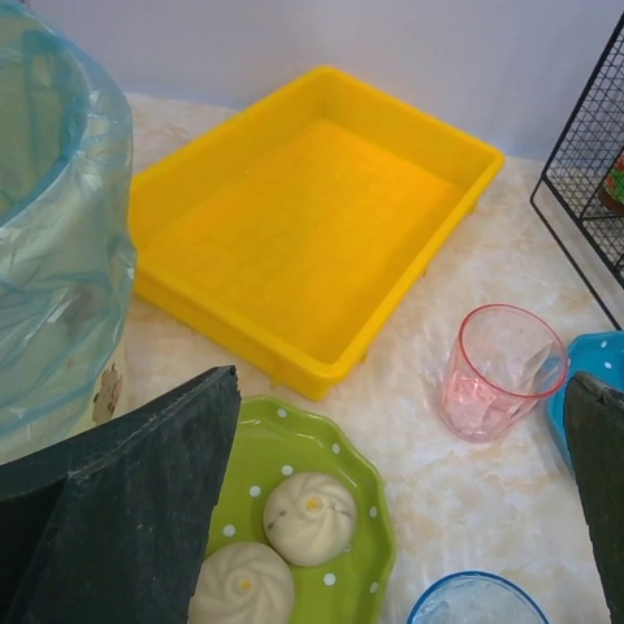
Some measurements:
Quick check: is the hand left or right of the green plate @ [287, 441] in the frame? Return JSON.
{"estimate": "right"}
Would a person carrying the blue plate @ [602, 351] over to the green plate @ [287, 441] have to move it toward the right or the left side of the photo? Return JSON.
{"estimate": "left"}
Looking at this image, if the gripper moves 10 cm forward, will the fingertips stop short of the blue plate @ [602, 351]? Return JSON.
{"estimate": true}
